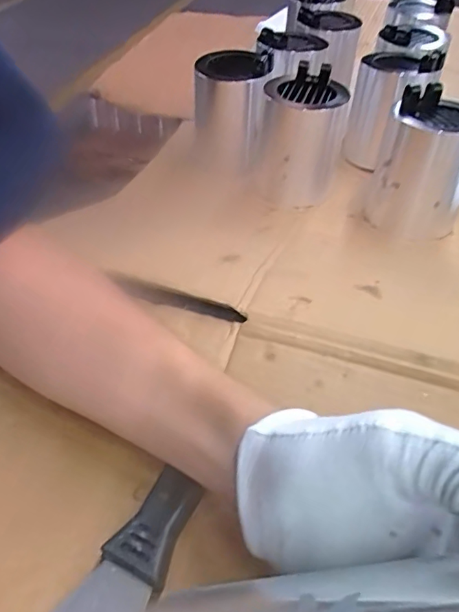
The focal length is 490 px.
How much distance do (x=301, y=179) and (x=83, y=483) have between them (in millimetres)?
380

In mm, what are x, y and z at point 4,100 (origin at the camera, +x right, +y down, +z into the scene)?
(-124, -114, 263)

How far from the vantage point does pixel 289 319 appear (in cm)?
32.0

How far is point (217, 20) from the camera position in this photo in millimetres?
2554

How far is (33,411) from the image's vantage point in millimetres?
281

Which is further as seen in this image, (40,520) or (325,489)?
(40,520)

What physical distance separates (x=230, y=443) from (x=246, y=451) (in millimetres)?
17

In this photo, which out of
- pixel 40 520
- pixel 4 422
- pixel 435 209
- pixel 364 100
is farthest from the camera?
pixel 364 100

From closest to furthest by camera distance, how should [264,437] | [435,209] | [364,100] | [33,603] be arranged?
[264,437] → [33,603] → [435,209] → [364,100]

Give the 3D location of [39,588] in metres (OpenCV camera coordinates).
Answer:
(-0.085, 0.126, 0.215)

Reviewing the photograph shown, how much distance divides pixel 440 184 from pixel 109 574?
0.408 meters

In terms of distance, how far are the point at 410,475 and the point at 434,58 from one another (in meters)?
0.516

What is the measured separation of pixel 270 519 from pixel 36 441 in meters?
0.149

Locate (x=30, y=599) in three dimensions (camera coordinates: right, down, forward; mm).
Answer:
(-88, 129, 212)

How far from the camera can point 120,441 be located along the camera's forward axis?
0.268m

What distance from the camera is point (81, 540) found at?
22.9cm

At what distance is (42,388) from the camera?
266 millimetres

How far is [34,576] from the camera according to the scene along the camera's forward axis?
21.8 cm

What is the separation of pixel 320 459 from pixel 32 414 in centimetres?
18.9

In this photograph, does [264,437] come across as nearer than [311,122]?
Yes

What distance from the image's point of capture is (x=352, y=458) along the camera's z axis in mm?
149

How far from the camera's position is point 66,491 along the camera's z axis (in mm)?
245

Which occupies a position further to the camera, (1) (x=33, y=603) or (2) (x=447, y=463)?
(1) (x=33, y=603)
